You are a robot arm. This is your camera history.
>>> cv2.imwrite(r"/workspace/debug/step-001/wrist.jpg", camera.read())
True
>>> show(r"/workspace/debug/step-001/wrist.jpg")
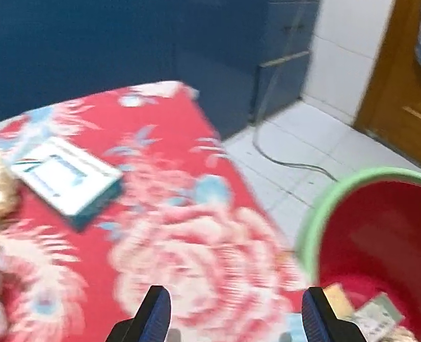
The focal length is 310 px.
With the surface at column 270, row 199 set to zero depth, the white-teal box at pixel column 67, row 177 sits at -0.779 m.
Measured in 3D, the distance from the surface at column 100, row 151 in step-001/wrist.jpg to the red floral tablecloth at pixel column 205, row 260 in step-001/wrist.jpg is 0.144 m.
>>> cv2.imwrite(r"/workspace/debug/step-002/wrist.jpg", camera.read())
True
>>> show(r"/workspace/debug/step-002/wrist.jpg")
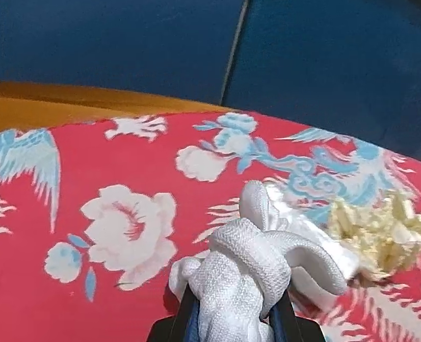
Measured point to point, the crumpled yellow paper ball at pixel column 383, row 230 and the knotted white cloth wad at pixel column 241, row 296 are 0.106 m apart.
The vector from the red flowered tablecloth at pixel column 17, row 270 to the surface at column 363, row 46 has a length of 0.622 m.
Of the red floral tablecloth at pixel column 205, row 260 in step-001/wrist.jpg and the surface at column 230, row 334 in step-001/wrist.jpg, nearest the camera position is the surface at column 230, row 334 in step-001/wrist.jpg.
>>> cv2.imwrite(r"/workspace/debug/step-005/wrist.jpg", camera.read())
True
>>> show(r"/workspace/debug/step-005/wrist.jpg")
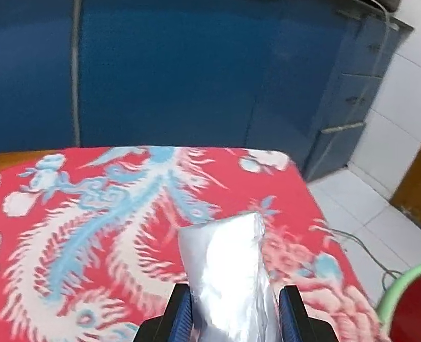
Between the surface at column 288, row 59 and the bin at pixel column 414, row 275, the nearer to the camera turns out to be the bin at pixel column 414, row 275.
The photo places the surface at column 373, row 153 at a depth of 1.365 m.
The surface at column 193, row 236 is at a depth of 0.121 m.
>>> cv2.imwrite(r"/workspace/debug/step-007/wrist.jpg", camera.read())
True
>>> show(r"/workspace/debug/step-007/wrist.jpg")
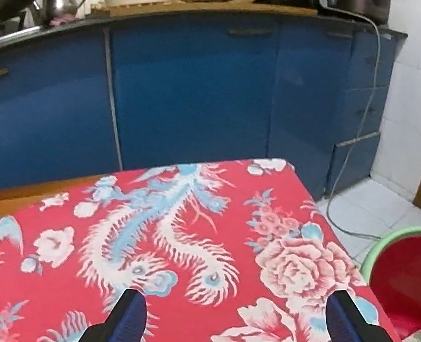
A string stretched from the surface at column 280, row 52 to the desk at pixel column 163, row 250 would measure 0.709 m.
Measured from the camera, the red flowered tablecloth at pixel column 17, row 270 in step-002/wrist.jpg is 0.145 m away.
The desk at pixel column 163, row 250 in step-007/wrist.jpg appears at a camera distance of 0.351 m.
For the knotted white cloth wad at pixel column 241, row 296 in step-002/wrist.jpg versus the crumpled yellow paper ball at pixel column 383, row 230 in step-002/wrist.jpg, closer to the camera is the knotted white cloth wad.
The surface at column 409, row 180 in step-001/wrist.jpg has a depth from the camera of 0.285 m.
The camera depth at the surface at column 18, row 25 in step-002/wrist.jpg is 0.329 m.
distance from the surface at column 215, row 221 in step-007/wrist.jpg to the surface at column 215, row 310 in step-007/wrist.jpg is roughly 0.136 m
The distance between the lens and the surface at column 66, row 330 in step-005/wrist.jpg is 0.187 m.
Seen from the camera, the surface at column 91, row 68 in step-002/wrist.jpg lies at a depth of 0.414 m.
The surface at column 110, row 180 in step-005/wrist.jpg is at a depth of 0.323 m.
